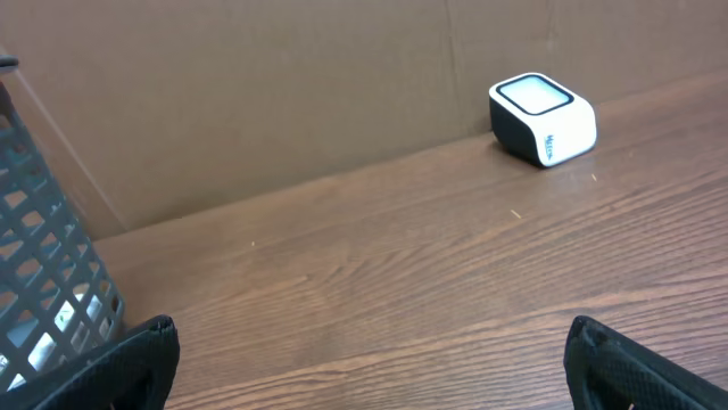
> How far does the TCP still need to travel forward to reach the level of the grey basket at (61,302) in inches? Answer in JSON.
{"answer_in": 6.1}
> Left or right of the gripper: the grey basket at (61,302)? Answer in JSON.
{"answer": "left"}
